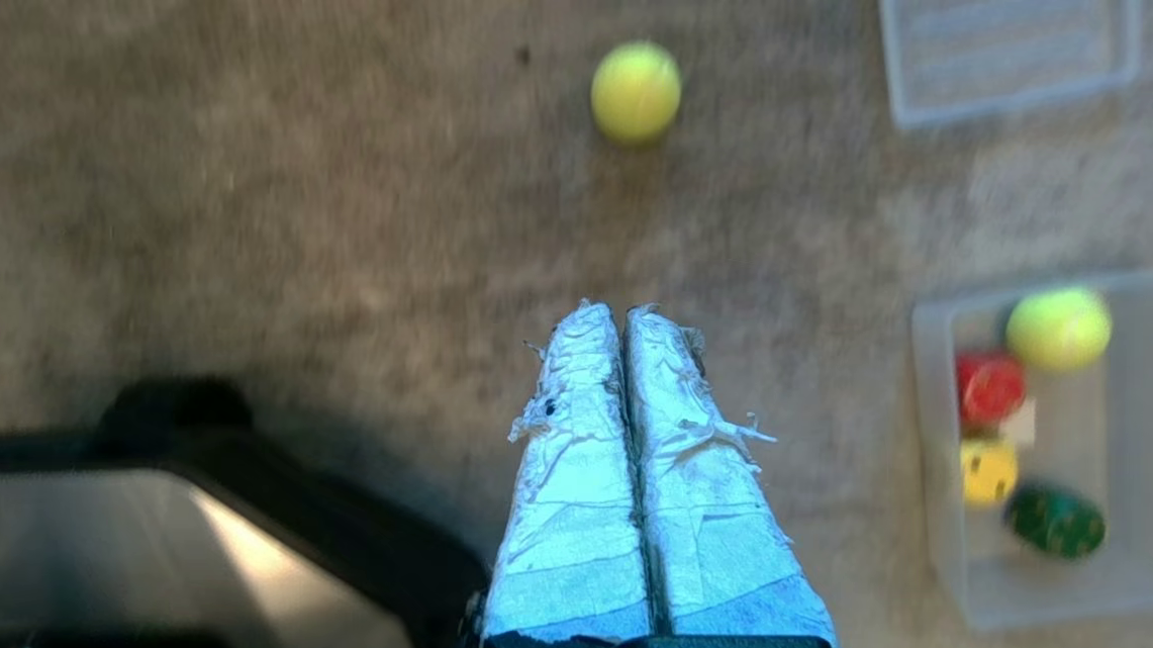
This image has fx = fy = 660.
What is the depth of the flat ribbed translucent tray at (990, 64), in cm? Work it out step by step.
Physical size ≈ 19.7 cm
Edges: (885, 64), (1138, 64)
Size in pixels = 1138 − 885 = 253 px
Distance from the camera = focal length × physical size ÷ size in pixels = 660 × 19.7 ÷ 253 = 51.4 cm
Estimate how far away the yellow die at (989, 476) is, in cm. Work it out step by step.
Physical size ≈ 5.5 cm
Edges: (988, 441), (991, 507)
Size in pixels = √((991 − 988)² + (507 − 441)²) = 66 px
Distance from the camera = focal length × physical size ÷ size in pixels = 660 × 5.5 ÷ 66 = 55.0 cm
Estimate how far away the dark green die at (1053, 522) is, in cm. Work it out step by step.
Physical size ≈ 6.0 cm
Edges: (1040, 551), (1070, 489)
Size in pixels = √((1070 − 1040)² + (551 − 489)²) = 69 px
Distance from the camera = focal length × physical size ÷ size in pixels = 660 × 6.0 ÷ 69 = 57.4 cm
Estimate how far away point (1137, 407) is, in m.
0.574
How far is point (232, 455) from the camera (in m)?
0.386
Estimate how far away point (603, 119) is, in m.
0.499
